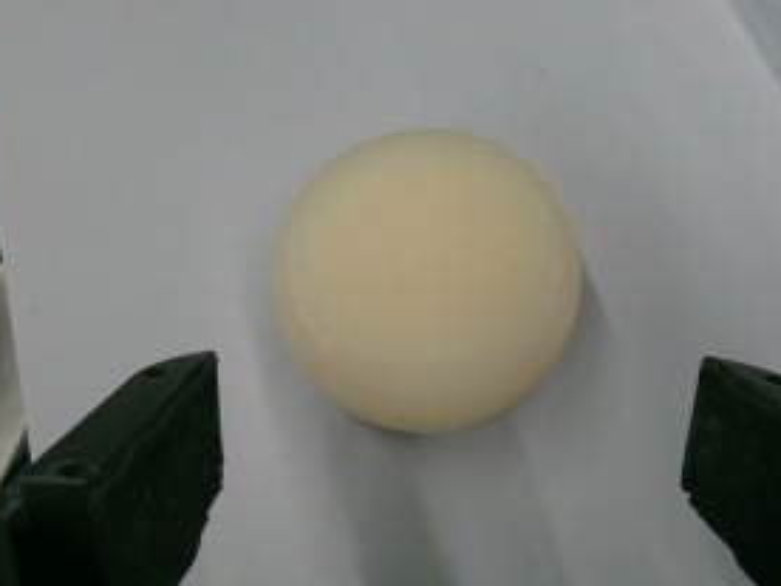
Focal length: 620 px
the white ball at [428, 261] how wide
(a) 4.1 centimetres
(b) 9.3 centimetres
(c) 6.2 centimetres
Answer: (c) 6.2 centimetres
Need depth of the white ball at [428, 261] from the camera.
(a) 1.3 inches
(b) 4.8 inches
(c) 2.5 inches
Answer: (b) 4.8 inches
